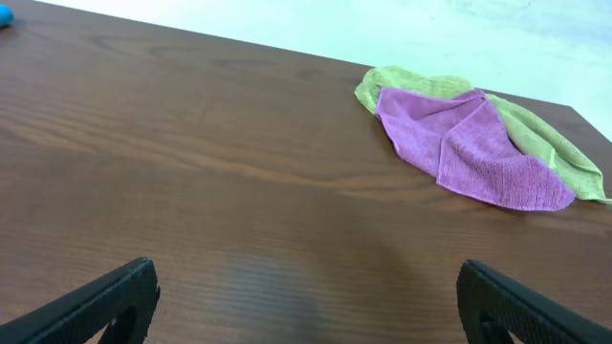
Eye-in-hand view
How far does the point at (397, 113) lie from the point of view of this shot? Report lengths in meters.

Roughly 0.443 m.

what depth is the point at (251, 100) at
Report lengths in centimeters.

Looks like 43.2 cm.

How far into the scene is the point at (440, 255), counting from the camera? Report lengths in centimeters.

The point at (440, 255) sits about 29.5 cm away.

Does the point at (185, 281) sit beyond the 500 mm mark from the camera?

No

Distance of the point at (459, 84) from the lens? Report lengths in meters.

Around 0.445 m.

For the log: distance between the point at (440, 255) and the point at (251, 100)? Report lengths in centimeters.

It's about 30.3 cm.

